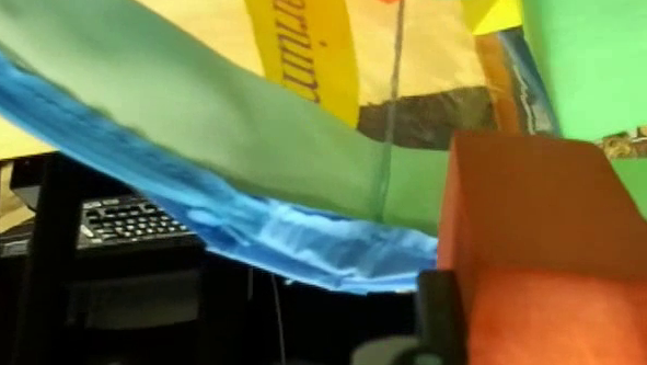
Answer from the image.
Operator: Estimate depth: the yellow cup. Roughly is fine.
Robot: no yellow cup in view
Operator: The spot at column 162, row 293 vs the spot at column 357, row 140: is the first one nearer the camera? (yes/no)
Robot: no
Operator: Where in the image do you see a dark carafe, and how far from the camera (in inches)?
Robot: dark carafe not visible
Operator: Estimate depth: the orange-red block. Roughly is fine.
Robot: 7 in
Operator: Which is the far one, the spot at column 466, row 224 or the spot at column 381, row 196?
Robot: the spot at column 381, row 196
